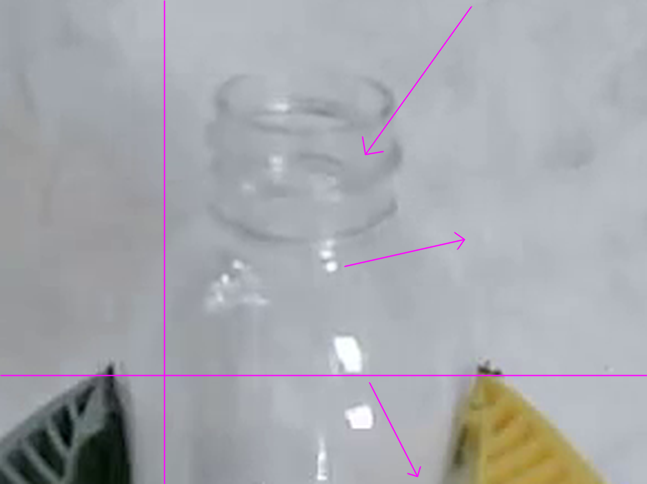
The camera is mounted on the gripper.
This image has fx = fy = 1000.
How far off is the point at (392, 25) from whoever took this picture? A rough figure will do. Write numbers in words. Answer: seventeen centimetres
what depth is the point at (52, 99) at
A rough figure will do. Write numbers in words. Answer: seventeen centimetres
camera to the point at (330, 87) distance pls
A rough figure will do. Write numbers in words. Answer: seventeen centimetres
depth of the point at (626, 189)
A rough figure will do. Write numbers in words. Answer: seventeen centimetres
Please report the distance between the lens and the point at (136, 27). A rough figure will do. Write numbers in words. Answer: seventeen centimetres
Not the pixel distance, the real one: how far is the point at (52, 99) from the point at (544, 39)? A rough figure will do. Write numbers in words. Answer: eight centimetres
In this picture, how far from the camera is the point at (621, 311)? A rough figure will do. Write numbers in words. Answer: seventeen centimetres
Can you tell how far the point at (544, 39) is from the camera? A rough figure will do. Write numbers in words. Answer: seventeen centimetres
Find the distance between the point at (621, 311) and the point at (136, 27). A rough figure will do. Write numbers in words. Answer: ten centimetres
